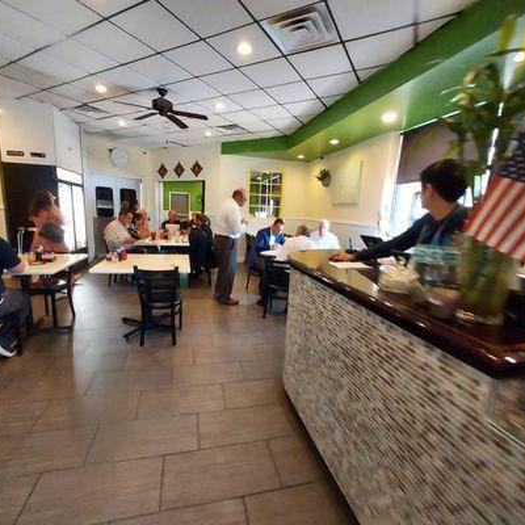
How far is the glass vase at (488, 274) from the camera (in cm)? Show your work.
Endpoints: (483, 243), (484, 323)
Actual size ≈ 23.3 cm
Size in the image = √((484 − 483)² + (323 − 243)²) = 80 px
Focal length ≈ 270 px
Distance = focal length × actual size ÷ size in the image = 270 × 23.3 ÷ 80 = 78.6 cm
